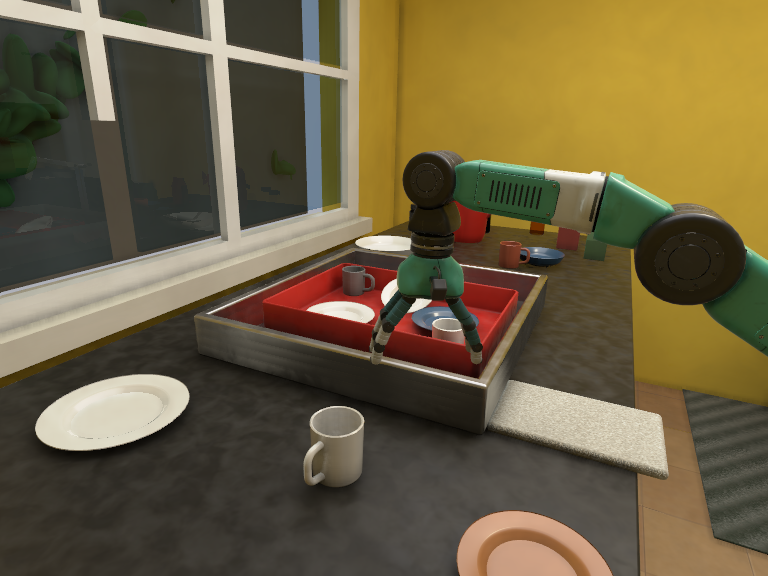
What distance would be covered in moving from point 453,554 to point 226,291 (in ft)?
4.983

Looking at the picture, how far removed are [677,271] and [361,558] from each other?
49.2 cm

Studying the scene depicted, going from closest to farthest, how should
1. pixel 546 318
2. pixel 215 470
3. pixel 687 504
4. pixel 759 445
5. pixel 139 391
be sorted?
pixel 215 470 → pixel 139 391 → pixel 546 318 → pixel 687 504 → pixel 759 445

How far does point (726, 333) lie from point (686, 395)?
400mm

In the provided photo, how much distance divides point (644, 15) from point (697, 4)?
8.60 inches

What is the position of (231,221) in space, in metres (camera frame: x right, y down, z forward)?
(-0.584, -0.255, 1.837)

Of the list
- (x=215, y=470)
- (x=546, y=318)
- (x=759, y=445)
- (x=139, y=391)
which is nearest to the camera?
(x=215, y=470)

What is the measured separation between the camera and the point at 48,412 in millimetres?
837

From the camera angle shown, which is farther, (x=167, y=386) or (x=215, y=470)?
(x=167, y=386)

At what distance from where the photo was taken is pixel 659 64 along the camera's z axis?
7.790 feet

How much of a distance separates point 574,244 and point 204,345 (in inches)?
64.83

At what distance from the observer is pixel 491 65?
8.888ft

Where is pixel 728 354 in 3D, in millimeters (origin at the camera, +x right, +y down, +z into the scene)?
(1868, 361, 2600)

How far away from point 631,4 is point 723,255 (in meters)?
2.478

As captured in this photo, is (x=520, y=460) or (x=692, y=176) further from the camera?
(x=692, y=176)

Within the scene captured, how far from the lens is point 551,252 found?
1934mm

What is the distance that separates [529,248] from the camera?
196.0 cm

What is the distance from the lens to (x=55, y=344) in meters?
1.236

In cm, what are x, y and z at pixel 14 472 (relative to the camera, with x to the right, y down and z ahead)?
(-55.4, 27.6, 71.8)

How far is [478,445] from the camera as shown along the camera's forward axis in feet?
2.637

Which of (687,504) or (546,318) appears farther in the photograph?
(687,504)

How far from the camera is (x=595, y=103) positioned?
2540mm

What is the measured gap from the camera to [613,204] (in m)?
0.520
